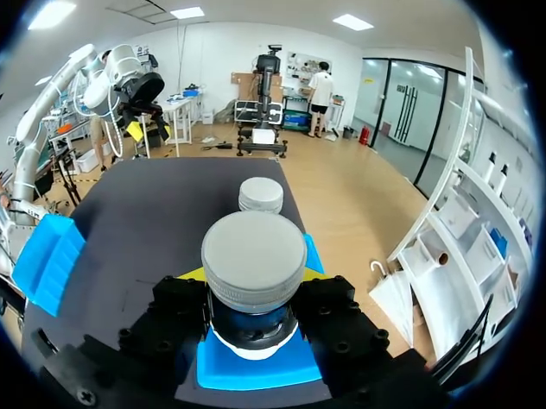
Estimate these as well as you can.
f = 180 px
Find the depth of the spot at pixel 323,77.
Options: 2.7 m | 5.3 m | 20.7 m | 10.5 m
2.7 m
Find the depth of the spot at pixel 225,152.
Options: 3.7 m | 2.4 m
2.4 m
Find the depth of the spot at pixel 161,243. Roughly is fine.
0.3 m
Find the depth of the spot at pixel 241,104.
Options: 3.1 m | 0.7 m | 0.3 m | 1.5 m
3.1 m
